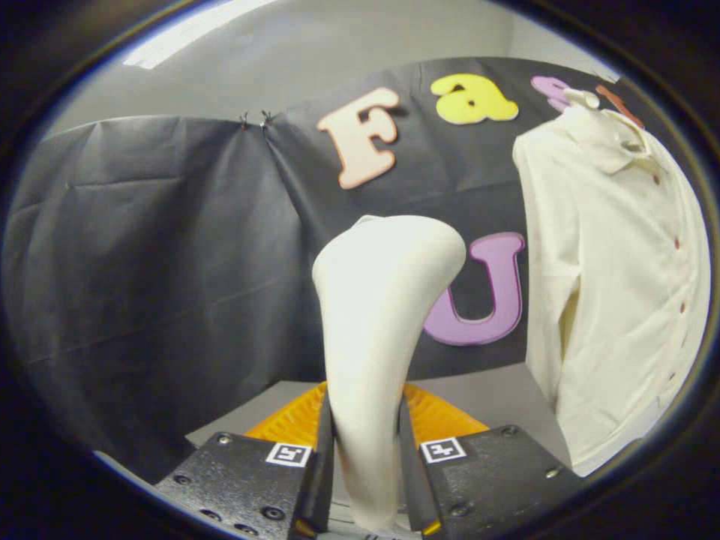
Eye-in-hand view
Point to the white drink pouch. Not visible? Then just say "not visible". not visible
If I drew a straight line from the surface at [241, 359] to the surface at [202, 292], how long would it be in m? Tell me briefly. Roughly 0.212 metres.
